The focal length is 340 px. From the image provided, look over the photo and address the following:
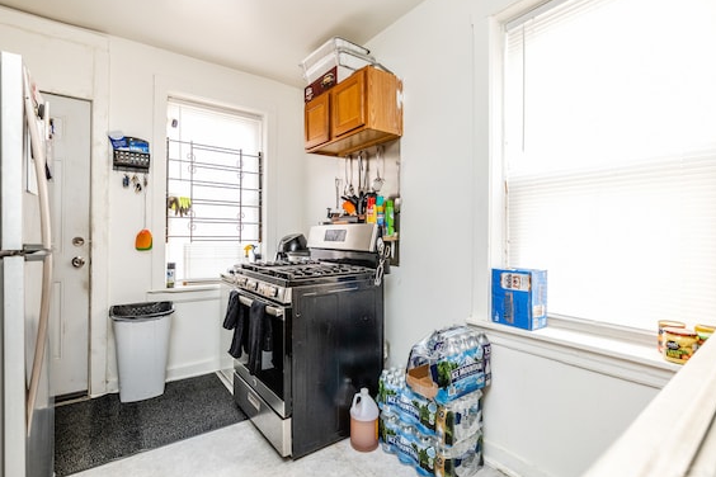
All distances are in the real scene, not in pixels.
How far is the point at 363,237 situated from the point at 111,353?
221 centimetres

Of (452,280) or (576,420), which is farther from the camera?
(452,280)

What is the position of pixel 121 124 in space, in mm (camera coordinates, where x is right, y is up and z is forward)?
(-1895, 906, 2682)

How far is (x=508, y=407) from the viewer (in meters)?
1.83

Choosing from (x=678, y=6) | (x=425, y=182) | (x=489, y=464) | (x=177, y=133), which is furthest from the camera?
(x=177, y=133)

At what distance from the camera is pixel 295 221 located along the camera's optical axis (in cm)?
358

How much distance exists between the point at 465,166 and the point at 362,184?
3.26 ft

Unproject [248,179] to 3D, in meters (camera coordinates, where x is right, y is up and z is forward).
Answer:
(-1.11, 0.59, 3.41)

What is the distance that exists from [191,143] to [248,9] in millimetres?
1293

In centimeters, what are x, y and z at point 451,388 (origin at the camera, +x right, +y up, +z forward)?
(45, -73, 168)

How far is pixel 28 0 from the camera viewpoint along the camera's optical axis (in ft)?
7.36

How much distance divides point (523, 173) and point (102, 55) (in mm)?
3161

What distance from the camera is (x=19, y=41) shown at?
7.63ft

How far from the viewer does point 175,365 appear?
2.90 m

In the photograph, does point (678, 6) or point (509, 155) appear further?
point (509, 155)

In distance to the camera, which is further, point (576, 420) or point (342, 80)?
point (342, 80)

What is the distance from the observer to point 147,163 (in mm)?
2741

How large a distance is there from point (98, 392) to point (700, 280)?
3.70 m

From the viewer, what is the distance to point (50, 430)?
5.13 feet

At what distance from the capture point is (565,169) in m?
1.78

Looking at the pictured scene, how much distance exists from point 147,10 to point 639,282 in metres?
3.33

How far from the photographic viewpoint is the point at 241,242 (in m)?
3.37

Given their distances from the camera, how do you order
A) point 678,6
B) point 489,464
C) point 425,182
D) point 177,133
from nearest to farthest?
point 678,6, point 489,464, point 425,182, point 177,133
